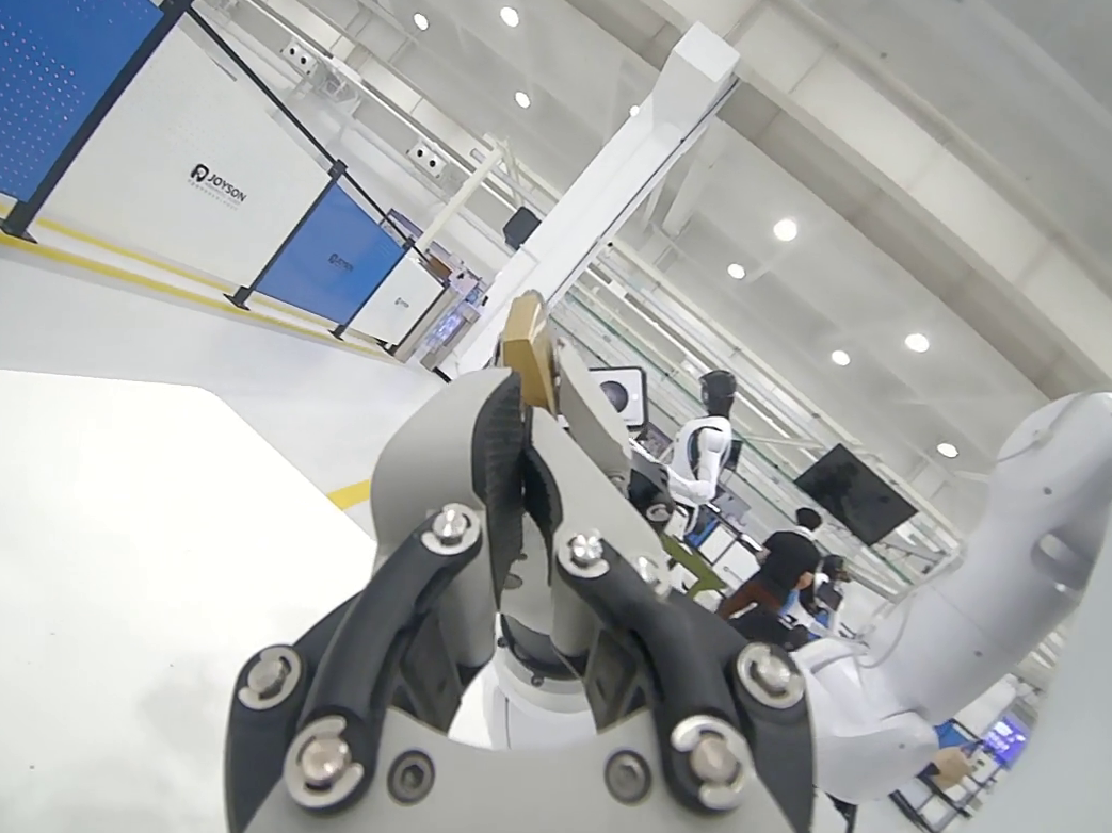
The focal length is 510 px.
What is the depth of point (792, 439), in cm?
607.8
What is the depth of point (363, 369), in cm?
419.0
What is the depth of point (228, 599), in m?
0.41
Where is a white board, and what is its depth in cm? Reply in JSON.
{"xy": [187, 173], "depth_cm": 234.6}
